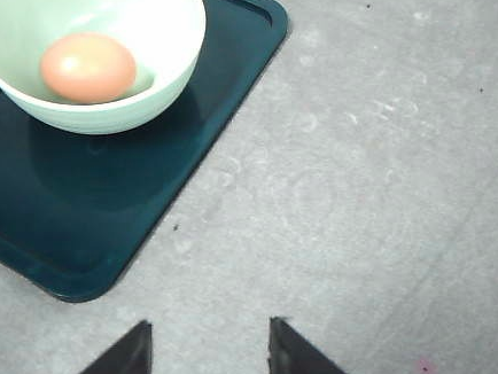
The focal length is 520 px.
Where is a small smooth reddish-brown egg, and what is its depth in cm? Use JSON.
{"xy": [86, 67], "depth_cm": 31.7}
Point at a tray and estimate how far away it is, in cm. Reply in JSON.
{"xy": [60, 204], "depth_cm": 31.5}
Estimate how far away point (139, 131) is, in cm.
34.3
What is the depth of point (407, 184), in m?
0.33
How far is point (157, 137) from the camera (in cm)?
34.0
